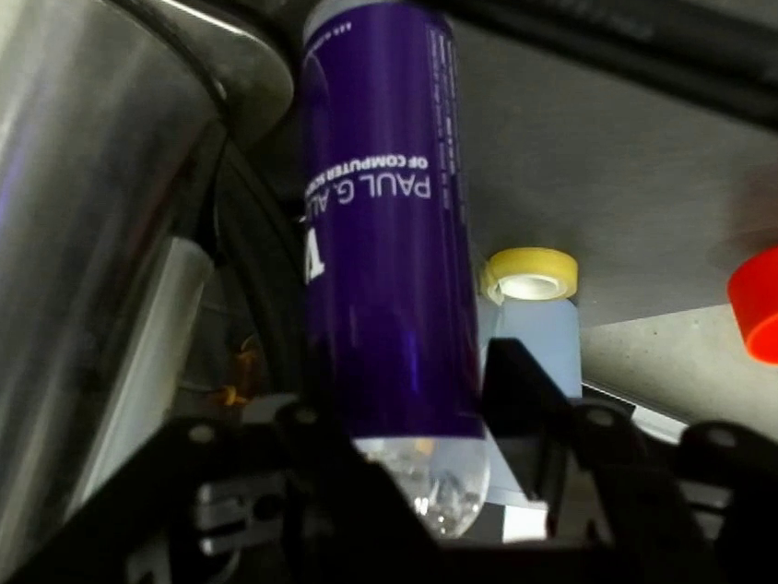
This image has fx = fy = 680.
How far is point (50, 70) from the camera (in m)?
0.20
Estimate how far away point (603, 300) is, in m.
0.39
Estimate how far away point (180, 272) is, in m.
0.22
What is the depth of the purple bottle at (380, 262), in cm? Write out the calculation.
Real size ~ 4.1 cm
Endpoints: (305, 269), (469, 255)
Size in pixels = sqrt((469 - 305)**2 + (269 - 255)**2) = 165 px
Depth = focal length * real size / size in pixels = 680 * 4.1 / 165 = 16.9 cm
